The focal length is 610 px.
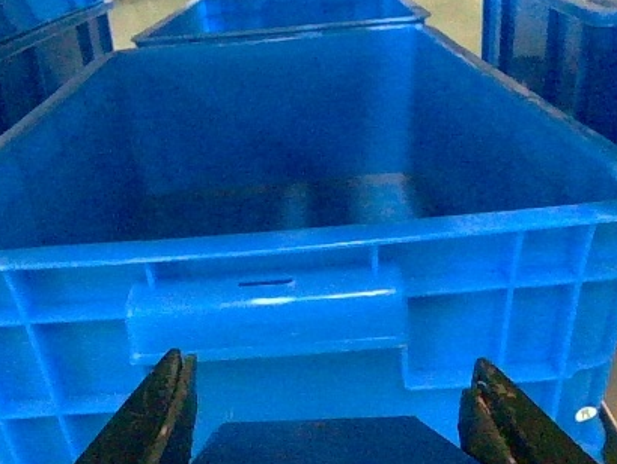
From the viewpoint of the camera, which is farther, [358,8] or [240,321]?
[358,8]

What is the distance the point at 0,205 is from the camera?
32.8 centimetres

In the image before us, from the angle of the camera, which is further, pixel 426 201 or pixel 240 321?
pixel 426 201

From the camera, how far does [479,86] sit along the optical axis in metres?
0.42

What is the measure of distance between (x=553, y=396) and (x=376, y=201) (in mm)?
355

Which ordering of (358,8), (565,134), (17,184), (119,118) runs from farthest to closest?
(358,8), (119,118), (17,184), (565,134)

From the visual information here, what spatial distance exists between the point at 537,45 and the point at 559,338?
60.6cm

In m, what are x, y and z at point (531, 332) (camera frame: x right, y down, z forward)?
(0.089, 0.040, 0.248)

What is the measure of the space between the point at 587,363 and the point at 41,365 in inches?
8.84

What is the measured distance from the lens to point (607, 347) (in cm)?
26.1

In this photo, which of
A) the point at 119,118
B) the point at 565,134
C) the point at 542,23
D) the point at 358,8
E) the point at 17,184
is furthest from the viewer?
the point at 358,8

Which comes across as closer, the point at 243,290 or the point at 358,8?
the point at 243,290

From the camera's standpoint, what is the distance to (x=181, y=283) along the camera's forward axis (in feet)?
0.74

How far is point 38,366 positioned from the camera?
245 millimetres

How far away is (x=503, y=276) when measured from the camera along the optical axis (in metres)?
0.23

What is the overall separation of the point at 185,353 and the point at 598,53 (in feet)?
1.79

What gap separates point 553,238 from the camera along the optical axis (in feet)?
0.74

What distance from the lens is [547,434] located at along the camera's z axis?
0.08 metres

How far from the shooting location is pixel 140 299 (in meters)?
0.22

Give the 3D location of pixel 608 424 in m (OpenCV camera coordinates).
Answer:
(0.156, 0.100, 0.324)

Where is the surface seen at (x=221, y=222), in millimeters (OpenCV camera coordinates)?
(-86, -9, 595)

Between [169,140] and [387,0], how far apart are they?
0.42 metres

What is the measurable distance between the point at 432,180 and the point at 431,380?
0.33 meters
